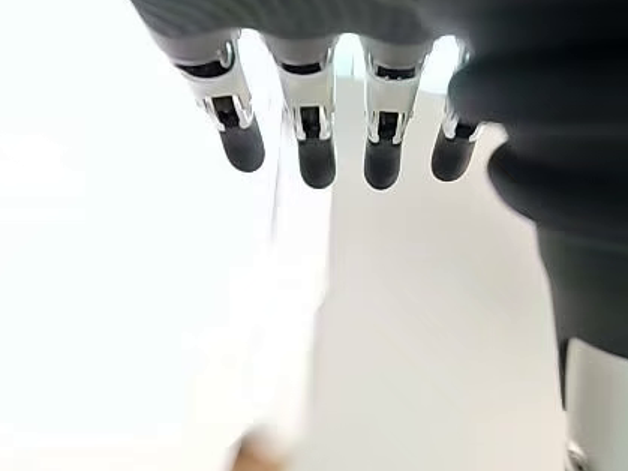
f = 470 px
Of the two, the spot at pixel [381, 74] and the spot at pixel [514, 90], the farther is the spot at pixel [381, 74].
The camera is separated from the spot at pixel [616, 254] by 7.6 cm.
The distance separating the spot at pixel [477, 12] and the spot at pixel [381, 74] is roughly 8.4 cm.
A straight line from the spot at pixel [616, 254] to the spot at pixel [540, 218] would be 1.5 cm long.
